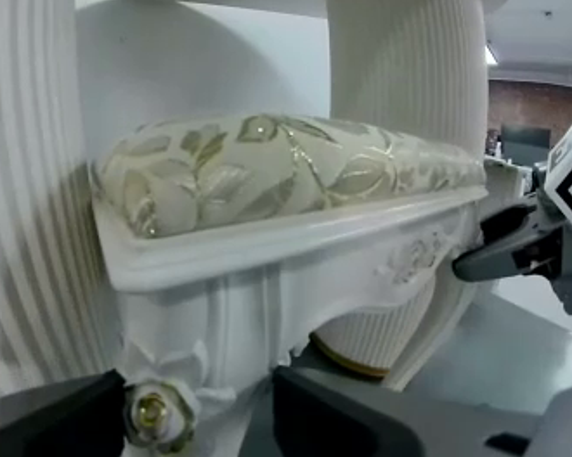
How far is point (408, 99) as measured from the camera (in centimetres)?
34.9

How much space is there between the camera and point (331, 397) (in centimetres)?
6.8

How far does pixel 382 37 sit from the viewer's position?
357 mm

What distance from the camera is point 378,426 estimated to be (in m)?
0.05

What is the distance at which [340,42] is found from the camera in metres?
0.40

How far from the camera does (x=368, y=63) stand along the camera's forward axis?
0.37 metres

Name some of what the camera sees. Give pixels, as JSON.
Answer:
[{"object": "stool", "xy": [283, 179]}]

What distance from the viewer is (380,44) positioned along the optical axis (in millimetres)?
362
